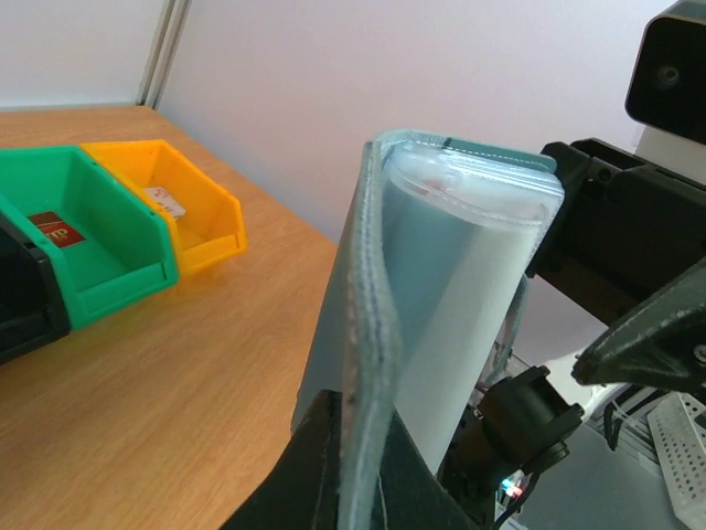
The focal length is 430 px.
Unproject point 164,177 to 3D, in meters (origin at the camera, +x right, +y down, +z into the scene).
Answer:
(-0.246, -0.113, 0.573)

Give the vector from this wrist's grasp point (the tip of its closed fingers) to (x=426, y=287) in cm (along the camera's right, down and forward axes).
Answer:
(1.7, -2.8, 0.3)

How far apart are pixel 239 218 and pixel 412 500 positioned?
0.525 metres

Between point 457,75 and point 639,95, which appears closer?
point 639,95

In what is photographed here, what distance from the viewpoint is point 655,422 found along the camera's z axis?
31.29 inches

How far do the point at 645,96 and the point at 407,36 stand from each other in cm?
53.7

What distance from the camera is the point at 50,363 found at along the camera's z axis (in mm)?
356

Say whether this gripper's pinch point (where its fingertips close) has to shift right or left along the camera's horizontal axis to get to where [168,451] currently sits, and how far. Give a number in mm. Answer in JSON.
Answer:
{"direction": "left", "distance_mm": 150}

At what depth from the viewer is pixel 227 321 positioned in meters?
0.494

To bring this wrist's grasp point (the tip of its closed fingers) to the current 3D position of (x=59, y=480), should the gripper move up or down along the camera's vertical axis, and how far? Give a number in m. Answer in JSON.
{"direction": "down", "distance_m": 0.120}

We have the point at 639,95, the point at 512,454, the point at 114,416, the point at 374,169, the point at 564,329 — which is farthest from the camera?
the point at 564,329

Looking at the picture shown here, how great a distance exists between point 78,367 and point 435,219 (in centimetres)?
38.4

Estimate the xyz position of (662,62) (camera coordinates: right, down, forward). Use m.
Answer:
(0.117, -0.075, 0.161)

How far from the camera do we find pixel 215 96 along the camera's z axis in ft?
2.545

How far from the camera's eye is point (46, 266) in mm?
338

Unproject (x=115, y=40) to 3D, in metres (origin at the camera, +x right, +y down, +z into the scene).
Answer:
(-0.375, -0.355, 0.684)

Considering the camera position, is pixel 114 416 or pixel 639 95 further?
pixel 114 416

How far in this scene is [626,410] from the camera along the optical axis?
2.366 feet

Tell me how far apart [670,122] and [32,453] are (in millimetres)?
423

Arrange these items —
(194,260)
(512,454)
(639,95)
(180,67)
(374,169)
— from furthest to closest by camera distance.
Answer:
(180,67)
(194,260)
(512,454)
(639,95)
(374,169)

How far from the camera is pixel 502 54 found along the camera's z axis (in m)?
0.602

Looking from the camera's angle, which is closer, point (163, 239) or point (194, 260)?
point (163, 239)

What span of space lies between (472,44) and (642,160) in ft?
1.622

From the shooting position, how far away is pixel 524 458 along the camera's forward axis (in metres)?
0.409

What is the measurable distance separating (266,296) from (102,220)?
0.683ft

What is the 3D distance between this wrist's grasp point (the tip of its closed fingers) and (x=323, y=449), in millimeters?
29

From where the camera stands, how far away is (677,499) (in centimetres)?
64.6
